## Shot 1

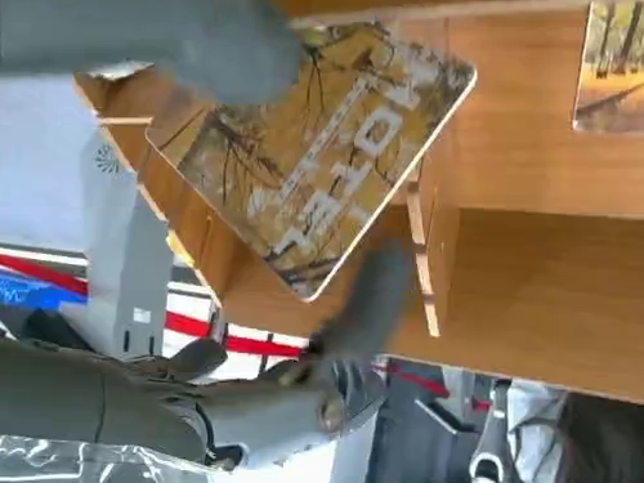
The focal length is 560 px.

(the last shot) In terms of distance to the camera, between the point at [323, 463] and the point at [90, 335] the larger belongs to the point at [323, 463].
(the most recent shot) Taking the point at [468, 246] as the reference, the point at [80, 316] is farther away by 93.4 centimetres.
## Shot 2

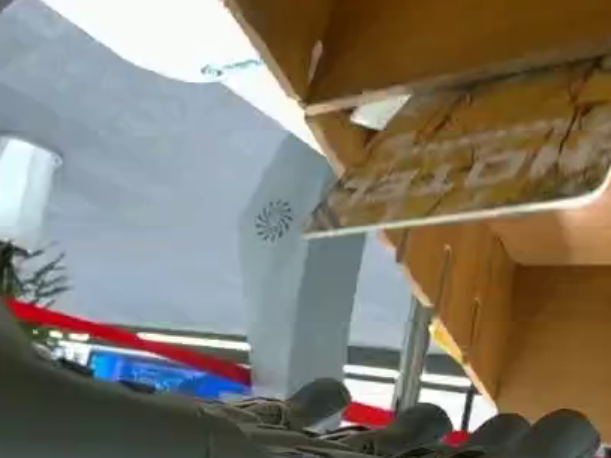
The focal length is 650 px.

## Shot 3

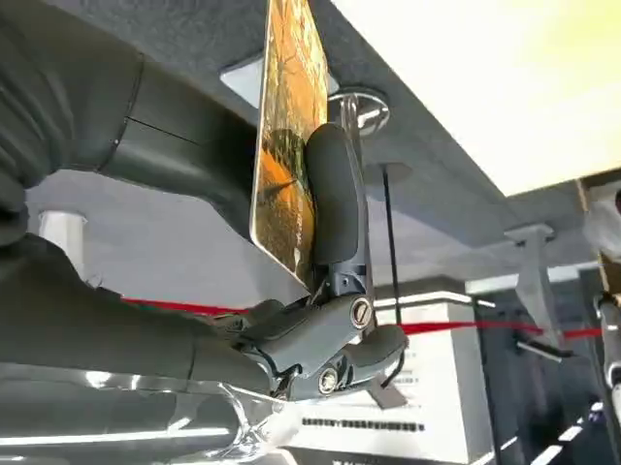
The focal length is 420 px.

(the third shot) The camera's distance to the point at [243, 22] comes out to 124.9 centimetres.
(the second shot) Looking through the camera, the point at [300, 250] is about 126.8 centimetres away.
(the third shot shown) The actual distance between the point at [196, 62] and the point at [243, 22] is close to 23.5 centimetres.
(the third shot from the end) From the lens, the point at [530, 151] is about 19.6 centimetres away.
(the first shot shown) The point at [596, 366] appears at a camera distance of 19.4 centimetres.
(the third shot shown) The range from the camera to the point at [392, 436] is 502.2 centimetres.
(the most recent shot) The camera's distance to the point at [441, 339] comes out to 500.2 centimetres.
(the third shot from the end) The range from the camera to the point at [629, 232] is 20.7 centimetres.
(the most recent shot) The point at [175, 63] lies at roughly 139.5 centimetres from the camera.
